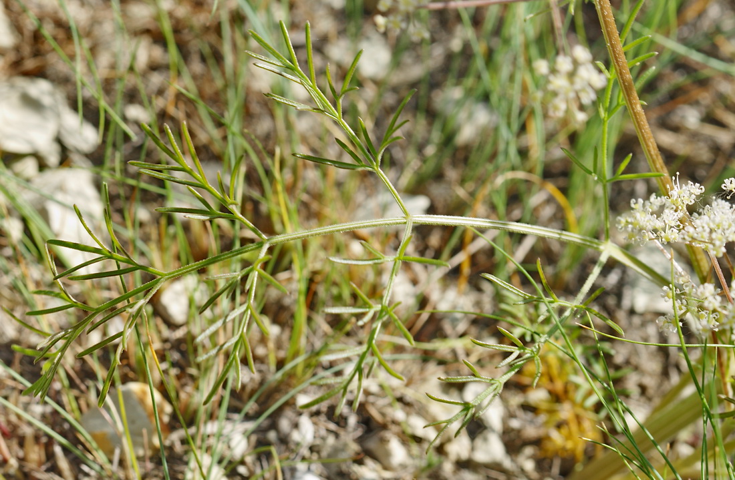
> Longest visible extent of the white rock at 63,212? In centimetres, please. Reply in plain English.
End to end, the white rock at 63,212 spans about 2.8 cm.
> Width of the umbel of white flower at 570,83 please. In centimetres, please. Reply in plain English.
To fit around the umbel of white flower at 570,83, the fingers should spread 1.6 cm.
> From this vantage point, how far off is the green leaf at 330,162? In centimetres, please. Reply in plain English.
The green leaf at 330,162 sits 16.2 cm from the camera.
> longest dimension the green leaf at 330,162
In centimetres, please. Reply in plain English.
The span of the green leaf at 330,162 along its longest direction is 1.4 cm.
